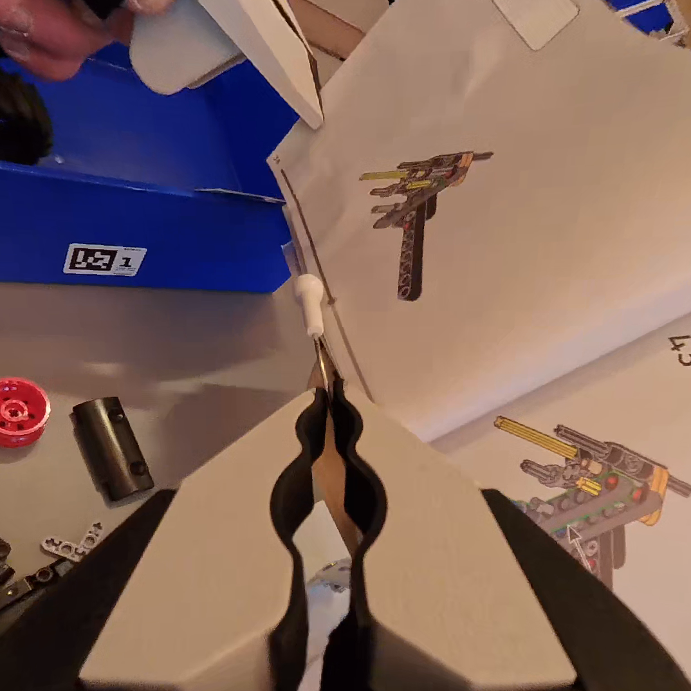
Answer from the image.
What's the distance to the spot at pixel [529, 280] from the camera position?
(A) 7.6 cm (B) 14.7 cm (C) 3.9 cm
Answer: (B)
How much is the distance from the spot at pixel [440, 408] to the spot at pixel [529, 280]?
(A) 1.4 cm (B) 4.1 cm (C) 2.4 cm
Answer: (B)
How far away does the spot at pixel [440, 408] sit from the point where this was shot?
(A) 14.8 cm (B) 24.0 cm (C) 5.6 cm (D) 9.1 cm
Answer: (A)
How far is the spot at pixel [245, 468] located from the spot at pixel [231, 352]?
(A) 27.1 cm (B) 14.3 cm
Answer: (A)
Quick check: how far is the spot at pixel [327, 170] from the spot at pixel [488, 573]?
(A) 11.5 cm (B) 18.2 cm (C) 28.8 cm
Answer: (B)
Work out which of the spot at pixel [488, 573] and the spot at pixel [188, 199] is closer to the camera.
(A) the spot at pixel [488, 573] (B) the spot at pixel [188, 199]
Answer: (A)
